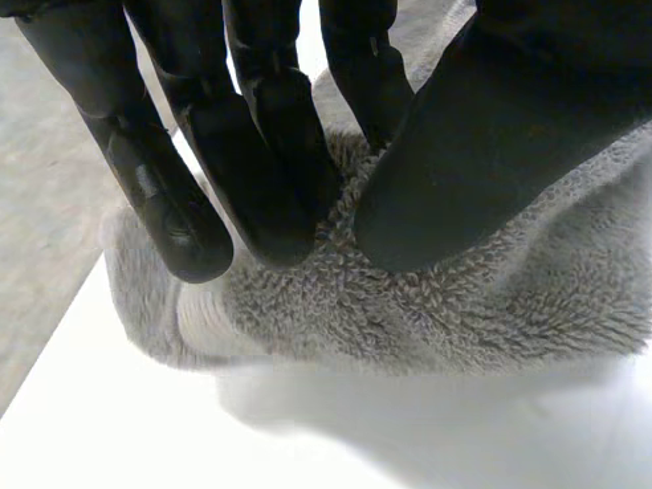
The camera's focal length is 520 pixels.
The range from the camera to the surface at (19, 404) is 51 centimetres.
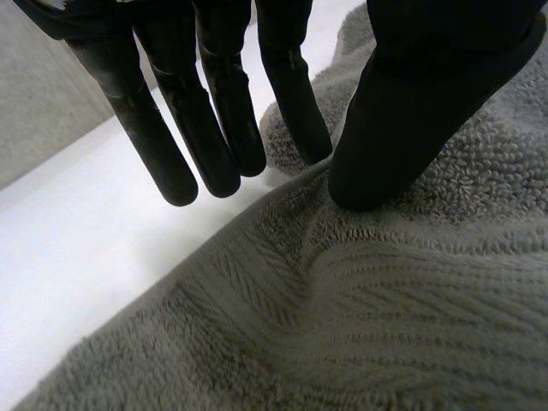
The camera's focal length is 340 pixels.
The range from the camera to the surface at (14, 155) is 52 centimetres.
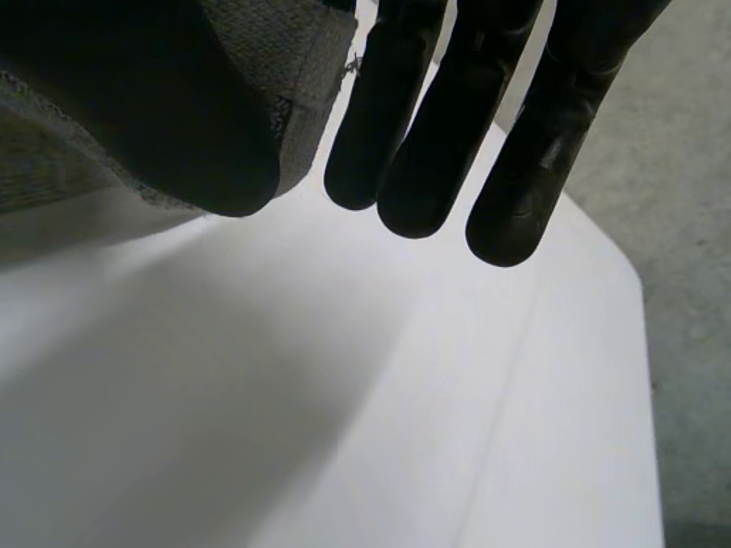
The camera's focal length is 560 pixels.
The range from the camera to the surface at (14, 41) is 6 centimetres.
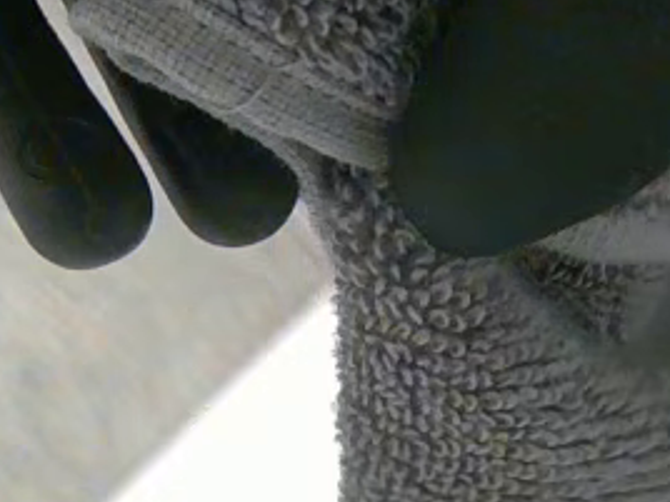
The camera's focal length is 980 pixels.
The range from the camera to the surface at (183, 453) is 65 centimetres.
